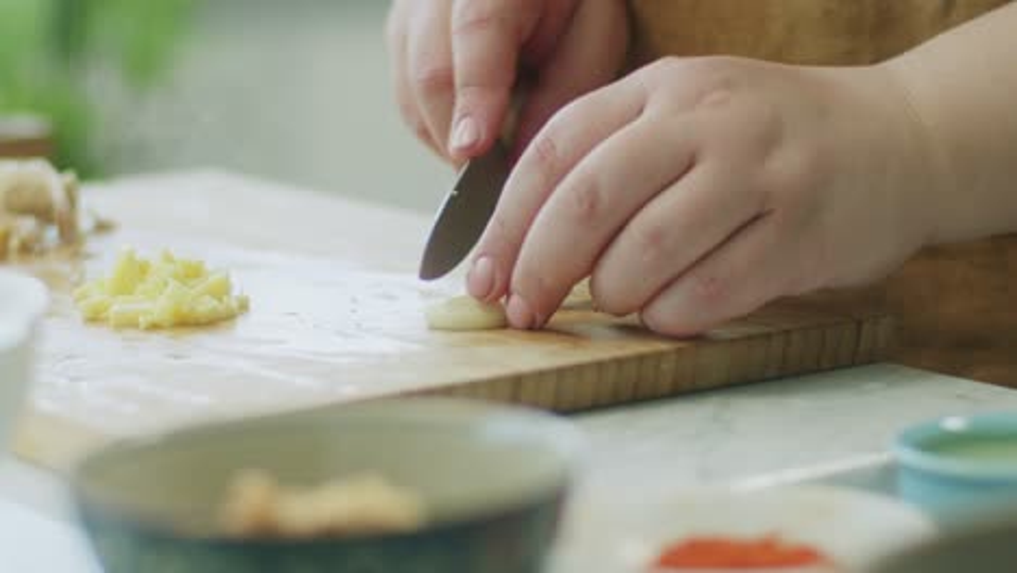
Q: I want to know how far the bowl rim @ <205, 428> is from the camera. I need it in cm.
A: 61.9
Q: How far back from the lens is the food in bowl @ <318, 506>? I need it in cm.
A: 58.6
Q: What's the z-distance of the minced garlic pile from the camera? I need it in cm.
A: 94.3
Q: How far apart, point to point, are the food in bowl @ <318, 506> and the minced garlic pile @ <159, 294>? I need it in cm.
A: 36.8
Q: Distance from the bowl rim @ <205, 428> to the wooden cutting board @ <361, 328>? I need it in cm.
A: 29.3
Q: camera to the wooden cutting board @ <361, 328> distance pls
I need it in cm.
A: 91.2
